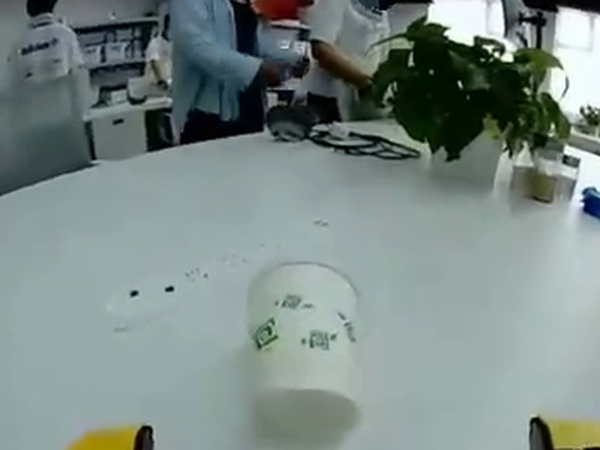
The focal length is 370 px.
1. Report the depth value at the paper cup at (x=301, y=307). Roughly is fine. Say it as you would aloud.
Nineteen centimetres.
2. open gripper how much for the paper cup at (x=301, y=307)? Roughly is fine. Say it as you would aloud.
Five centimetres.
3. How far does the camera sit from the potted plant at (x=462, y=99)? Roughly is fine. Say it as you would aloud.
Fifty-four centimetres.
